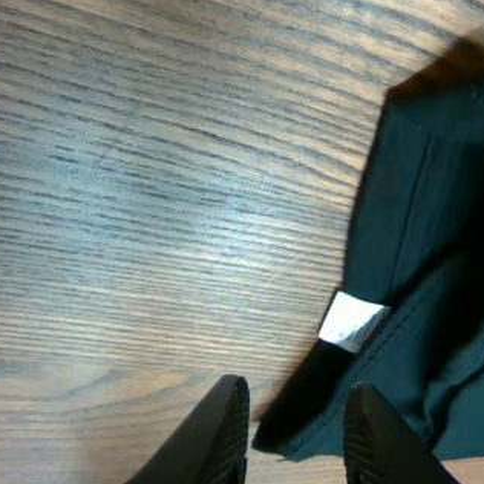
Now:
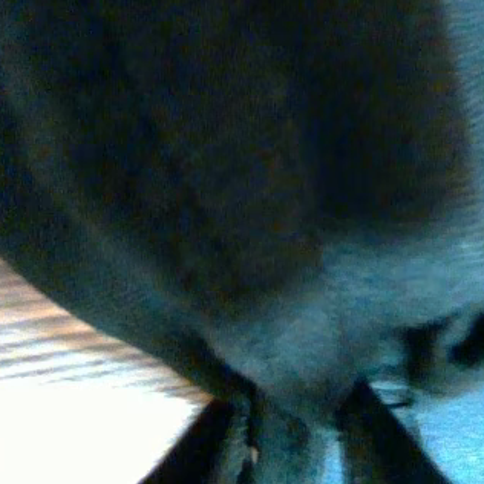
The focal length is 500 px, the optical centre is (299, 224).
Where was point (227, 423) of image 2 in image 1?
on the gripper
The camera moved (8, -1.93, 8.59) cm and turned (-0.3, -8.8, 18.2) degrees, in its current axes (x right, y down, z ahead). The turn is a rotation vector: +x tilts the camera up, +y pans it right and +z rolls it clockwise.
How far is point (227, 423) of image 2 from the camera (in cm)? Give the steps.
Match in image 1: it moves with the camera, so can't triangulate
Depth ≈ 7.2 cm
